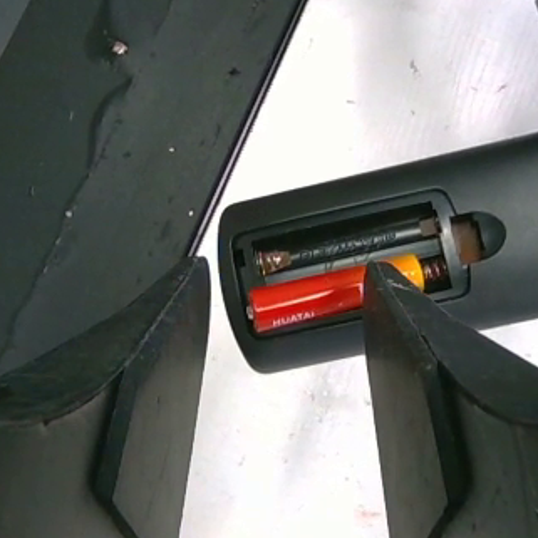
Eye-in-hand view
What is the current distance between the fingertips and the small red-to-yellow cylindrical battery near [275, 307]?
1.2 centimetres

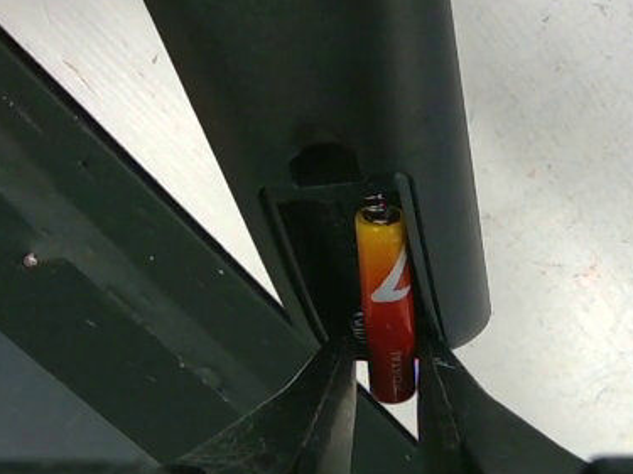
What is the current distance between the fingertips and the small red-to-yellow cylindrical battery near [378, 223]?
3.8 centimetres

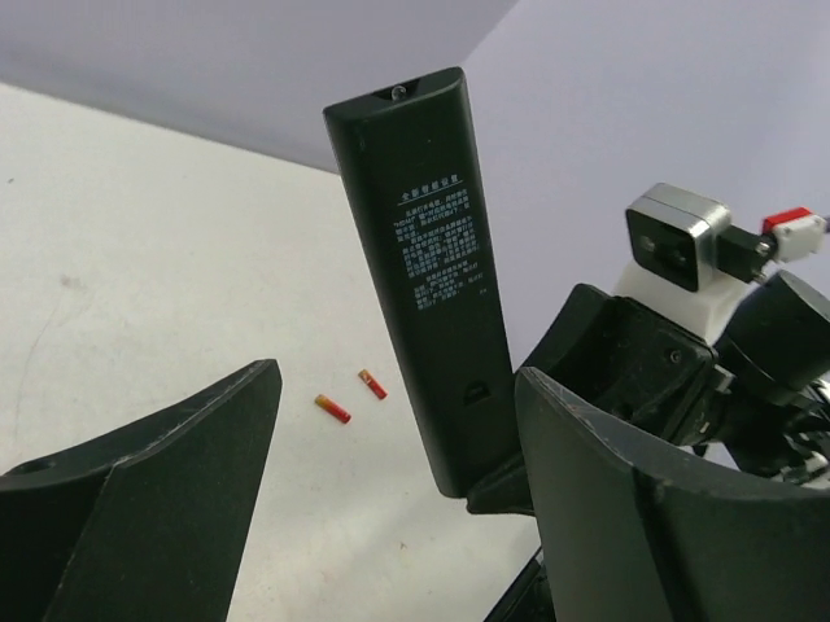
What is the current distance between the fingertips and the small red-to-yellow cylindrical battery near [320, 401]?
41.1 centimetres

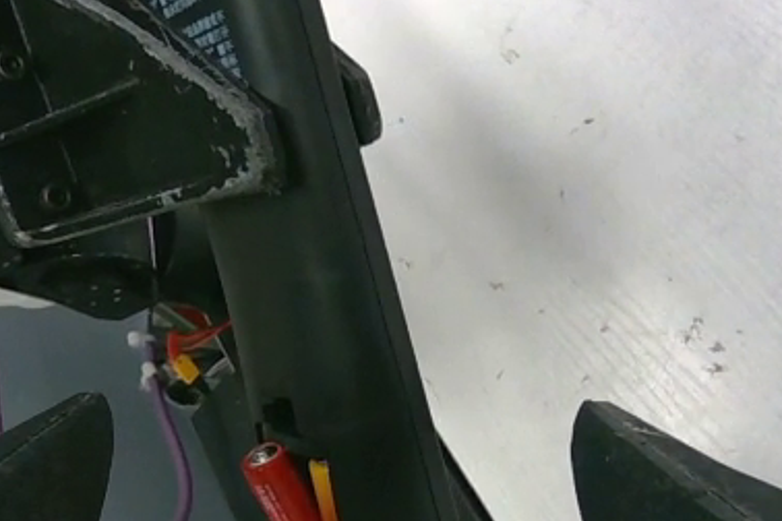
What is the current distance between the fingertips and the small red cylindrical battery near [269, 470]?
2.4 centimetres

